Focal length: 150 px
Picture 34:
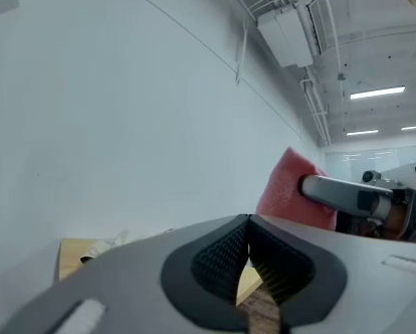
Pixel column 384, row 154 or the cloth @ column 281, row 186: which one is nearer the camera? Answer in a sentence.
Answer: Of pixel column 384, row 154 and the cloth @ column 281, row 186, the camera is closer to the cloth @ column 281, row 186.
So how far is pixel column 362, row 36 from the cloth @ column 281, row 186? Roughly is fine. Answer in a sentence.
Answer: Taking depth into account, pixel column 362, row 36 and the cloth @ column 281, row 186 are 3.2 m apart.
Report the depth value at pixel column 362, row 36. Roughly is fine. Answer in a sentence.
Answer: In camera coordinates, pixel column 362, row 36 has a depth of 1.1 m.
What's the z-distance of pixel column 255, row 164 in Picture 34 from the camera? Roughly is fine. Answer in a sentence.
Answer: The distance from the camera to pixel column 255, row 164 in Picture 34 comes out to 1.6 m.
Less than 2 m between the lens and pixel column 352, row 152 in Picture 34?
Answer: no
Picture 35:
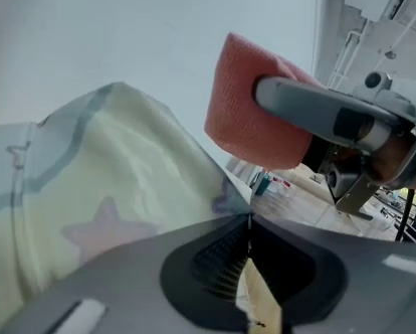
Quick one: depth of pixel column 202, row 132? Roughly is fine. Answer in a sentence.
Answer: Pixel column 202, row 132 lies at roughly 0.6 m from the camera.
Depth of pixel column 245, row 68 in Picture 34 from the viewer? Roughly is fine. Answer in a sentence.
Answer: Seen from the camera, pixel column 245, row 68 in Picture 34 lies at a depth of 1.4 m.
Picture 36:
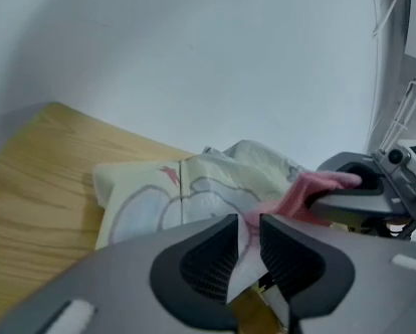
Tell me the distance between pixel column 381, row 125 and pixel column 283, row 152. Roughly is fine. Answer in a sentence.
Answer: The estimated distance from pixel column 283, row 152 to pixel column 381, row 125 is 3.8 m.
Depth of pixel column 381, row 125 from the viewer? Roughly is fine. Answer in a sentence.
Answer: Looking through the camera, pixel column 381, row 125 is about 2.0 m away.
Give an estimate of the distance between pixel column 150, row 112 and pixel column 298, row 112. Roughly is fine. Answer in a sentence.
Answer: The distance separating pixel column 150, row 112 and pixel column 298, row 112 is roughly 0.6 m.
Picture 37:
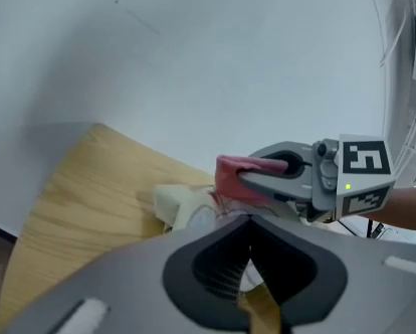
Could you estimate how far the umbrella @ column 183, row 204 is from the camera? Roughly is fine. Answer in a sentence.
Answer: The scene depth at the umbrella @ column 183, row 204 is 0.2 m.
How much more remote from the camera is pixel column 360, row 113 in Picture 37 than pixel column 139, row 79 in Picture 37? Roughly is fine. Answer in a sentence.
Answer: The depth of pixel column 360, row 113 in Picture 37 exceeds that of pixel column 139, row 79 in Picture 37 by 0.4 m.
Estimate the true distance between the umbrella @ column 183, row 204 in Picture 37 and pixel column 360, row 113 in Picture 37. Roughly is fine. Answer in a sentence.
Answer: Pixel column 360, row 113 in Picture 37 lies at a distance from the umbrella @ column 183, row 204 in Picture 37 of about 1.3 m.
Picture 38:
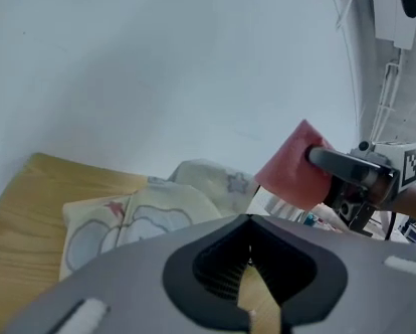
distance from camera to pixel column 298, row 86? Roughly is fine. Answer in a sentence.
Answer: Pixel column 298, row 86 has a depth from the camera of 0.6 m.
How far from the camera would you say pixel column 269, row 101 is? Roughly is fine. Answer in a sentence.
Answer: In this image, the depth of pixel column 269, row 101 is roughly 0.6 m.
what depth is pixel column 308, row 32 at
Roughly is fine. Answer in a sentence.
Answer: Judging by eye, pixel column 308, row 32 is 0.5 m from the camera.
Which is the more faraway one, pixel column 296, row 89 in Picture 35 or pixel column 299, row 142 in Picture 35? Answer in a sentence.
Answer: Seen from the camera, of pixel column 296, row 89 in Picture 35 and pixel column 299, row 142 in Picture 35 the further one is pixel column 299, row 142 in Picture 35.
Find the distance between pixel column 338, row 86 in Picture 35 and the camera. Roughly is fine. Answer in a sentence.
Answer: The estimated depth of pixel column 338, row 86 in Picture 35 from the camera is 2.4 m.
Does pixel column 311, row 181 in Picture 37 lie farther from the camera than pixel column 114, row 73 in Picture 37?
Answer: no
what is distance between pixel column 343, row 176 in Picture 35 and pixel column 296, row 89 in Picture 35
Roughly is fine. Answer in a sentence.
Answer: The distance separating pixel column 343, row 176 in Picture 35 and pixel column 296, row 89 in Picture 35 is roughly 0.1 m.
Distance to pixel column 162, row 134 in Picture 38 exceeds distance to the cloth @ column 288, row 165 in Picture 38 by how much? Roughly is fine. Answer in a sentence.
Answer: From the camera, pixel column 162, row 134 in Picture 38 is more distant than the cloth @ column 288, row 165 in Picture 38 by 0.3 m.
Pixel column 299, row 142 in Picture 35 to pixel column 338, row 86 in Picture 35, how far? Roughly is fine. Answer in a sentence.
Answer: Going straight from pixel column 299, row 142 in Picture 35 to pixel column 338, row 86 in Picture 35 covers 4.1 m.
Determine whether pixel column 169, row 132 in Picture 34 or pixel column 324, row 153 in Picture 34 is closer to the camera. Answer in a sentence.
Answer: Out of pixel column 169, row 132 in Picture 34 and pixel column 324, row 153 in Picture 34, closest to the camera is pixel column 169, row 132 in Picture 34.
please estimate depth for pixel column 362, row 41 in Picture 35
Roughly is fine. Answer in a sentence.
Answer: From where the picture was taken, pixel column 362, row 41 in Picture 35 is about 0.9 m away.
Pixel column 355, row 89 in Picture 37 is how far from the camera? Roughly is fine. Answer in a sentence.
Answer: Pixel column 355, row 89 in Picture 37 sits 0.6 m from the camera.
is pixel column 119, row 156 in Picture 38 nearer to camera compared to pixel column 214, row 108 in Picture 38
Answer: yes
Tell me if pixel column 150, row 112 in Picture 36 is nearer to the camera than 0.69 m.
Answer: yes
